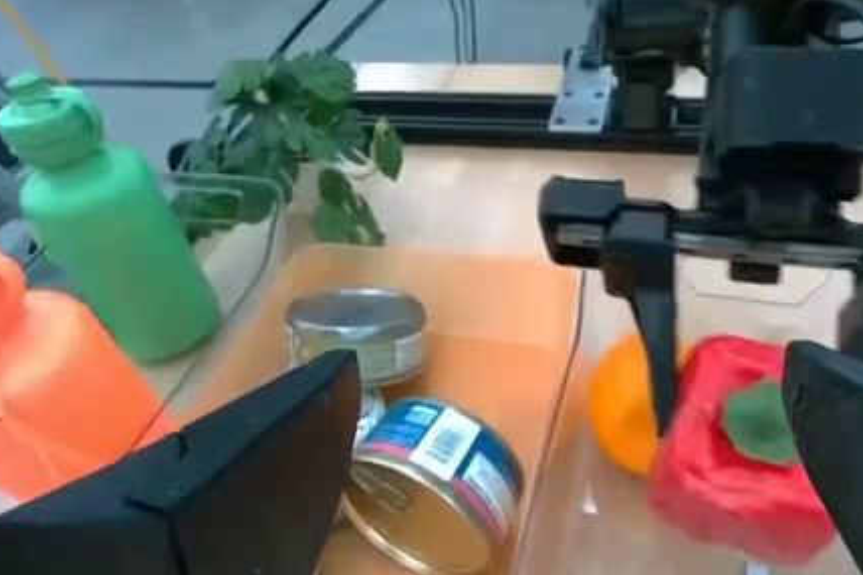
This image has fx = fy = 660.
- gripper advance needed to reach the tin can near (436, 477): 13 centimeters
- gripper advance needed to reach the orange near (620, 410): 17 centimeters
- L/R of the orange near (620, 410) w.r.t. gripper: right
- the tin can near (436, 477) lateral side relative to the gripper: left
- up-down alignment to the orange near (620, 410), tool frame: 12 centimeters down
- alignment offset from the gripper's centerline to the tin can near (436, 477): 4 centimeters to the left / 13 centimeters down
